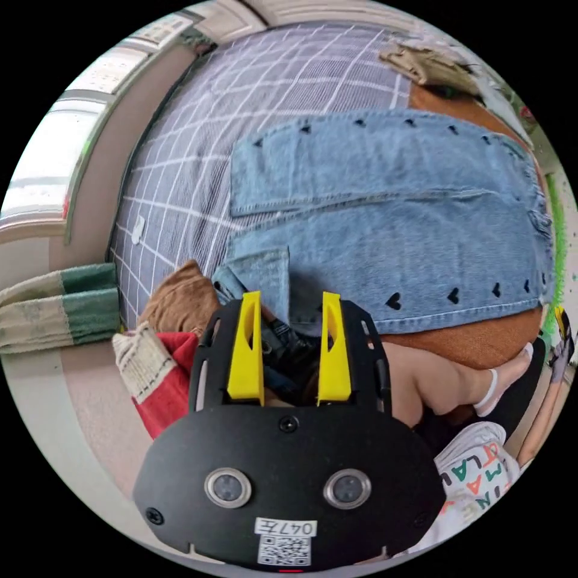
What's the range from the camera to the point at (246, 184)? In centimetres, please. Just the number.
77.5
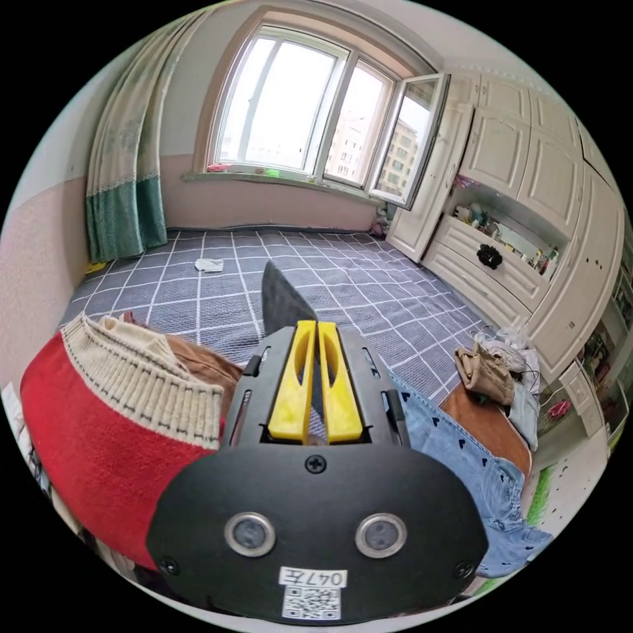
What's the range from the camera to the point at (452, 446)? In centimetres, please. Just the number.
85.3
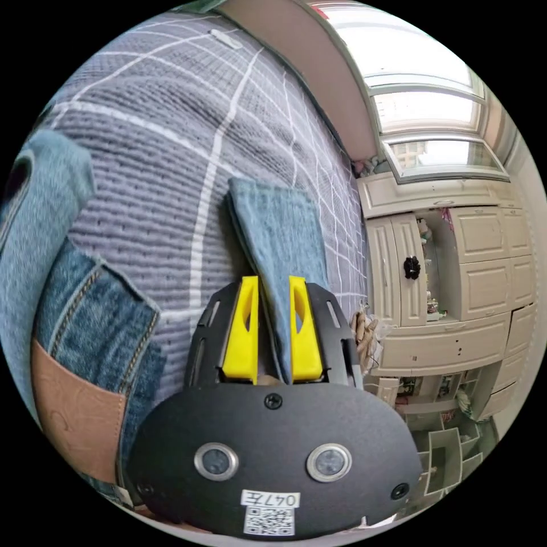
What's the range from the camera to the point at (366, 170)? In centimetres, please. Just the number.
275.2
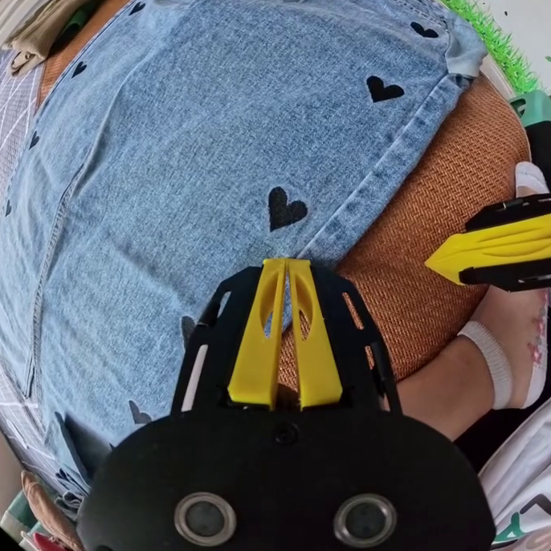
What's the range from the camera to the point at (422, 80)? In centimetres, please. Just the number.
27.4
